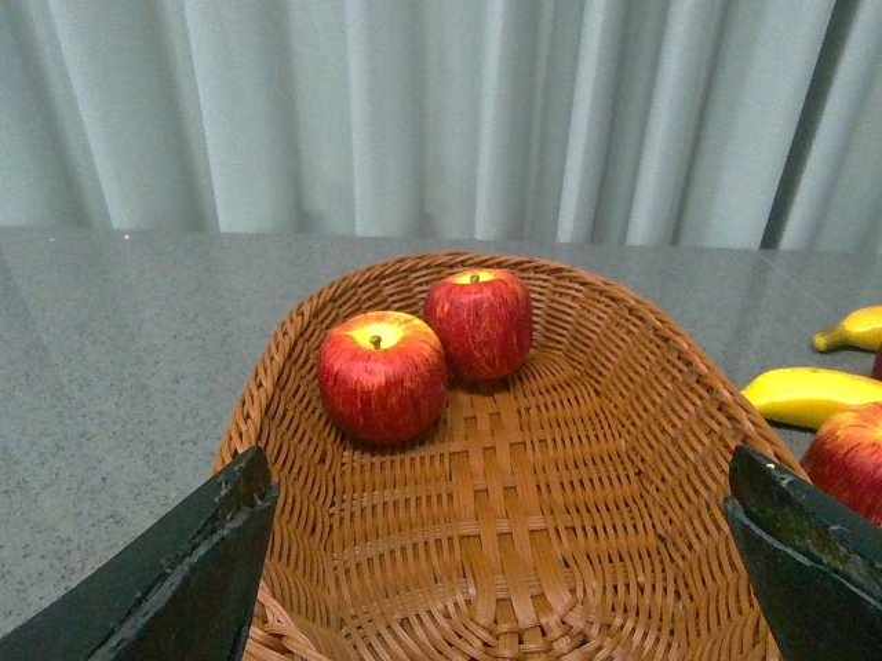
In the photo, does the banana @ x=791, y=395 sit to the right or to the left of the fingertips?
right

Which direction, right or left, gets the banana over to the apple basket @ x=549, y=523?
left

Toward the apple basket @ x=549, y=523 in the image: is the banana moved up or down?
down

